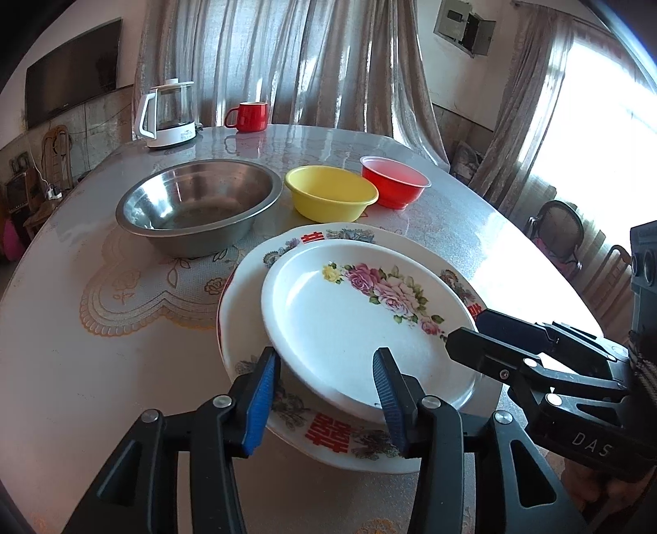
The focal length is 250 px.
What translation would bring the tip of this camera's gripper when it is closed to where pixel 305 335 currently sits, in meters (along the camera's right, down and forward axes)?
(-0.012, -0.006, 0.016)

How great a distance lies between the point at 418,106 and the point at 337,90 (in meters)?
0.667

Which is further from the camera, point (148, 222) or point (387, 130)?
point (387, 130)

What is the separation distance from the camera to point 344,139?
0.653 metres

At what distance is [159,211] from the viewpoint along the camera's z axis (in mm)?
228

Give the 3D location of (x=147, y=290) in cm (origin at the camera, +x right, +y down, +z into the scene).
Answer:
(-15.8, 0.3, 18.2)

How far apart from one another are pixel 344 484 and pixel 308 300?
0.121 meters

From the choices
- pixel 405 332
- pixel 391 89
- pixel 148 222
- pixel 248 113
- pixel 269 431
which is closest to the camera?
pixel 269 431

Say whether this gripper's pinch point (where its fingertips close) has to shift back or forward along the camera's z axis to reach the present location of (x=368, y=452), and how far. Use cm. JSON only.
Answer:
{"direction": "back", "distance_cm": 3.6}

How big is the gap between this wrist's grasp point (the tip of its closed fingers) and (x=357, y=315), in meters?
0.047

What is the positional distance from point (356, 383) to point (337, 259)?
0.095 m

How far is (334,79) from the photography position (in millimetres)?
1313

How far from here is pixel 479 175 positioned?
6.500ft

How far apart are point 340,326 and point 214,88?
1841 millimetres

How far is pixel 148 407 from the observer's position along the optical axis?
120 mm

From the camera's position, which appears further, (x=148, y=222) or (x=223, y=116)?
(x=223, y=116)

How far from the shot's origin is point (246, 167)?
10.38 inches

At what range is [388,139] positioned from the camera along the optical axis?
80.4cm

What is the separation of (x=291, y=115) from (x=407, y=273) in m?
1.818

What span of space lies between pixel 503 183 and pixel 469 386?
2539 mm

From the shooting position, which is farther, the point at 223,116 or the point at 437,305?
the point at 223,116

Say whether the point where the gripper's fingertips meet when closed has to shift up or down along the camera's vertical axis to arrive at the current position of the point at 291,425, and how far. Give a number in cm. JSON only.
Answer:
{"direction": "down", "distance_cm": 2.6}

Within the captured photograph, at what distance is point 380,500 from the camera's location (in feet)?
0.356

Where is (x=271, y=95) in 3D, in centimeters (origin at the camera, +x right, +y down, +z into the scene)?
(-38.4, -132.8, 135.1)

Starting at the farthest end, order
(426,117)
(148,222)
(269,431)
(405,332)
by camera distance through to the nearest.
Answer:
1. (426,117)
2. (148,222)
3. (405,332)
4. (269,431)

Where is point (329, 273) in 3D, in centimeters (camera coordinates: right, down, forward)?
(0.2, -1.0, 18.5)

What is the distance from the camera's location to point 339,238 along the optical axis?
21.4cm
